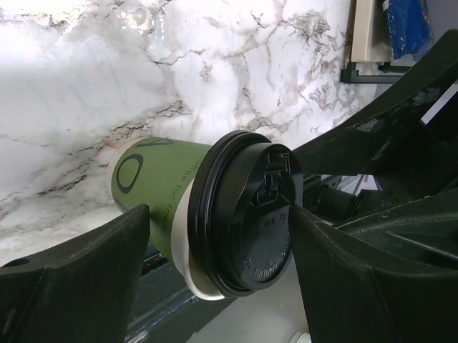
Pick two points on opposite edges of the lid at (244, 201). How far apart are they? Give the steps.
Actual span ≈ 8.5 cm
Edges: (226, 295), (258, 134)
Apparent span = √((258 - 226)² + (295 - 134)²) = 164 px
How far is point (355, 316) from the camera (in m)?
0.069
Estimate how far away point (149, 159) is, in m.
0.172
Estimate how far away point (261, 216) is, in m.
0.138
